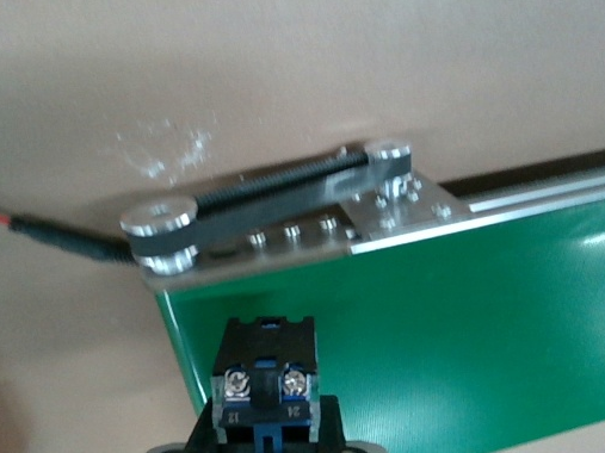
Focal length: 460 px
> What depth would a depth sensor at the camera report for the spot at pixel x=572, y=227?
~20.2 cm
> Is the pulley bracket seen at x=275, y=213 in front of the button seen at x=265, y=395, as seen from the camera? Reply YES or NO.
NO
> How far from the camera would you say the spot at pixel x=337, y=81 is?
~22.4 cm
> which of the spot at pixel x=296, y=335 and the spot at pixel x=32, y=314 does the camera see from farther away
the spot at pixel x=32, y=314
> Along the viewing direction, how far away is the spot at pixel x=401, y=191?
~21.2 cm
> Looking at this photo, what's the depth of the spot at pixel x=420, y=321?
~20.6 cm
